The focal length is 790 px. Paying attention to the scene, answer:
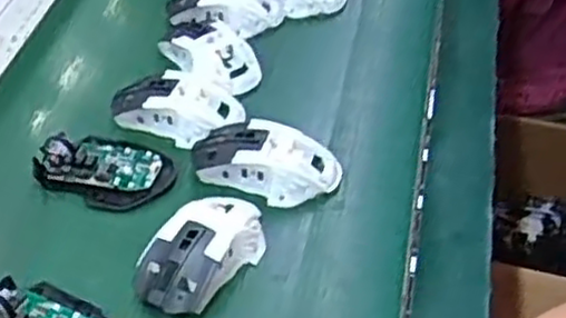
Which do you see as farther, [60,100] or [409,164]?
[60,100]

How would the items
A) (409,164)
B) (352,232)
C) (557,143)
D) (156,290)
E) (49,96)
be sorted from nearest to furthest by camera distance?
1. (156,290)
2. (352,232)
3. (409,164)
4. (49,96)
5. (557,143)

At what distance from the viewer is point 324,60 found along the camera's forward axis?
2.415ft

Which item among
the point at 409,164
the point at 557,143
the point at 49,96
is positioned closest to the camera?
the point at 409,164

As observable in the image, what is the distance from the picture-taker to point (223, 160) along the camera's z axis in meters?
0.601

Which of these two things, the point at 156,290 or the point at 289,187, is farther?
the point at 289,187

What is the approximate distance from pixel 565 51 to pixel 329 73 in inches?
34.61

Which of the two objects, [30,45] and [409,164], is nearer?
[409,164]

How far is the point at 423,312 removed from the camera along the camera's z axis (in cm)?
52.6

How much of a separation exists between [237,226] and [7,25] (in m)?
0.382

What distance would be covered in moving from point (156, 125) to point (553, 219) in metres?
1.045

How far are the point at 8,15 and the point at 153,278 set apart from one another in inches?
15.64

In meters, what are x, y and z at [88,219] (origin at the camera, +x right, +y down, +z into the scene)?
(-0.152, 0.047, 0.604)

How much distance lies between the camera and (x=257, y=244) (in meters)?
0.564

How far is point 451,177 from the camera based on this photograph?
0.623m

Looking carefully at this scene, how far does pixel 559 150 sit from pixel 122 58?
3.020ft

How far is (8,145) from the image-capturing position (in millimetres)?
682

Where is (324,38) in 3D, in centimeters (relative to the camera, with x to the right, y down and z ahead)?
(3.8, -11.3, 75.9)

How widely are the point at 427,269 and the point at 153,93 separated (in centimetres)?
26.0

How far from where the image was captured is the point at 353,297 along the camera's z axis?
0.542m

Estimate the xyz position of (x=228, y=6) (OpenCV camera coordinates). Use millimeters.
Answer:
(-51, -143, 747)

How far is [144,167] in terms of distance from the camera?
623mm

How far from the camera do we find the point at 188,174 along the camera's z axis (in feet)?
1.998
